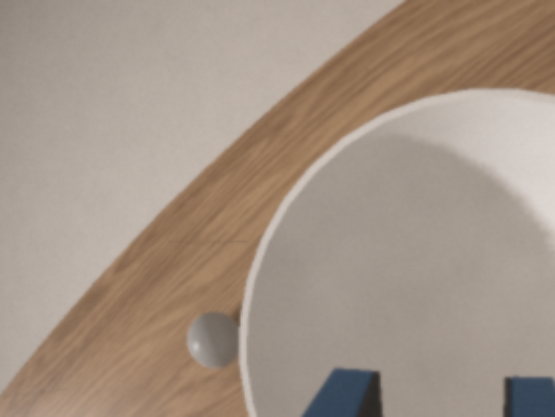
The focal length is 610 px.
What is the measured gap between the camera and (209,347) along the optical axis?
270mm

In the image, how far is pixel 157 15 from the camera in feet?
5.08

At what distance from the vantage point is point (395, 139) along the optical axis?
0.21 meters

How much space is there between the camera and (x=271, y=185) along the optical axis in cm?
29.3

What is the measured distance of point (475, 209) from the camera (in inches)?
9.24

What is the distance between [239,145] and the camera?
305 millimetres

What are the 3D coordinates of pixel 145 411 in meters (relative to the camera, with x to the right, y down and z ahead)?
(-0.076, 0.104, 0.315)

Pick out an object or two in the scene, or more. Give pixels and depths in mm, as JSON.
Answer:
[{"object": "bowl", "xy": [491, 289], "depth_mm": 236}, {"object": "ball", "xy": [215, 339], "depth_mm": 270}]

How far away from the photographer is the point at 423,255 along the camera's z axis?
247mm

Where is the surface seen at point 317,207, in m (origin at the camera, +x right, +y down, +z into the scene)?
(0.015, 0.000, 0.225)

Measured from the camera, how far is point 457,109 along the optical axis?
0.20 metres
